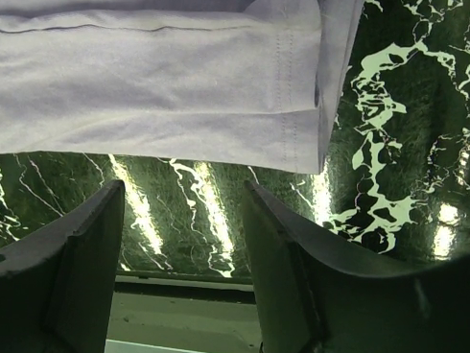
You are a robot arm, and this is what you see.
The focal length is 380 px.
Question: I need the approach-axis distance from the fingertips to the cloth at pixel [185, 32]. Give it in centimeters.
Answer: 9 centimeters.

